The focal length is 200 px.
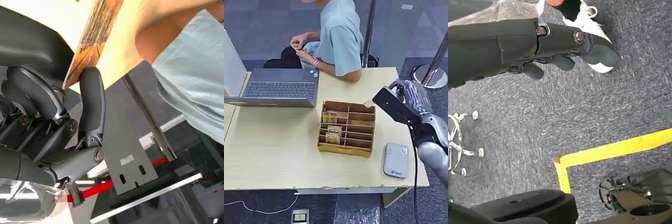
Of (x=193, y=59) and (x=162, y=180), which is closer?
(x=193, y=59)

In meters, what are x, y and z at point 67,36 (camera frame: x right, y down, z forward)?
(-0.089, -0.152, 0.396)

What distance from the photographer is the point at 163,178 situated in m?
0.874

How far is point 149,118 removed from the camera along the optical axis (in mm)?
1368

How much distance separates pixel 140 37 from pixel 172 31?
69 mm

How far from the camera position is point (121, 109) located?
1124 mm

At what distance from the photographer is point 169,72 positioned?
41.8 cm

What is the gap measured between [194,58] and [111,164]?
2.288ft

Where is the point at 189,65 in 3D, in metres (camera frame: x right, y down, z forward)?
(0.140, -0.086, 0.394)

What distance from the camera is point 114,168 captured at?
956mm

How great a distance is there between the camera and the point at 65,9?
349 mm

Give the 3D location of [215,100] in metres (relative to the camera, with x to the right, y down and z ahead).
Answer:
(0.182, -0.020, 0.387)

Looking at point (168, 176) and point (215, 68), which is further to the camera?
point (168, 176)

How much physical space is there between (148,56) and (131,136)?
61.4 centimetres

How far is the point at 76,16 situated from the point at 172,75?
217 mm

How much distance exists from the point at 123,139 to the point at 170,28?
654 millimetres

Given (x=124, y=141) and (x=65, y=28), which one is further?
(x=124, y=141)

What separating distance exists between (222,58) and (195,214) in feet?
8.965

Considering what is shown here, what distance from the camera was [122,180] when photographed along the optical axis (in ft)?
3.004

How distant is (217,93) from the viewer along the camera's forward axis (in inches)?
15.09

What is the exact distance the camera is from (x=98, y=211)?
0.874m
